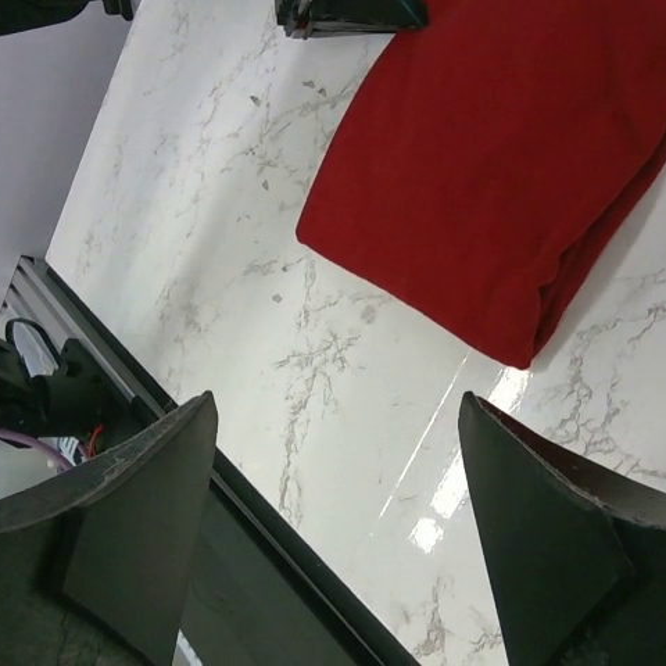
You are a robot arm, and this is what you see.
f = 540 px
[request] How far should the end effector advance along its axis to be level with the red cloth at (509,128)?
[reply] 0.221 meters
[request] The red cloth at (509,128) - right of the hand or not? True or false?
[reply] true
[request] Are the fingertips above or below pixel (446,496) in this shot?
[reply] above
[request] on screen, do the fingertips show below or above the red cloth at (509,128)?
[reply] below
